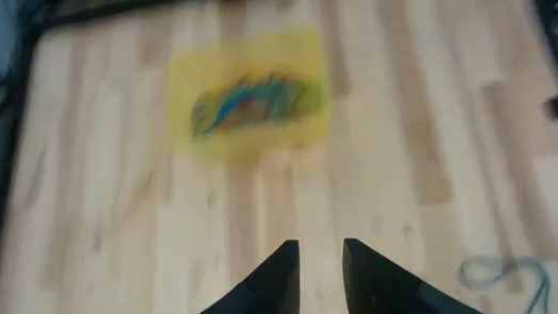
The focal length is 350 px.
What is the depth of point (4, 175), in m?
0.480
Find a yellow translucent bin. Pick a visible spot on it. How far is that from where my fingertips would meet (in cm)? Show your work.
Where the fingertips would meet: pixel (324, 255), depth ≈ 11.0 cm
Yellow translucent bin: pixel (249, 85), depth ≈ 45.8 cm
Ahead = object depth - fingertip depth = 45.8 - 11.0 = 34.8 cm
Right of the fingertips ≈ -6.8 cm
Down from the fingertips ≈ -16.5 cm
Straight-line distance = sqrt(ahead^2 + right^2 + down^2) = sqrt(34.8^2 + (-6.8)^2 + (-16.5)^2) = 39.1 cm
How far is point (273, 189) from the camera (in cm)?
41.4
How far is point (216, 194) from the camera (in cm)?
42.5
